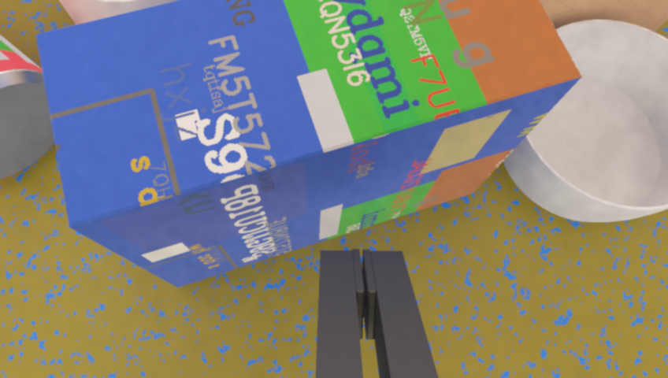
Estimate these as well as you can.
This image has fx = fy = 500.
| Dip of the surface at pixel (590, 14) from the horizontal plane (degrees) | 90 |
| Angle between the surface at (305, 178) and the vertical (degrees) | 0 |
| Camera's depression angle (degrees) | 71 |
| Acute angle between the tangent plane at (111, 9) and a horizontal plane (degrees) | 90 |
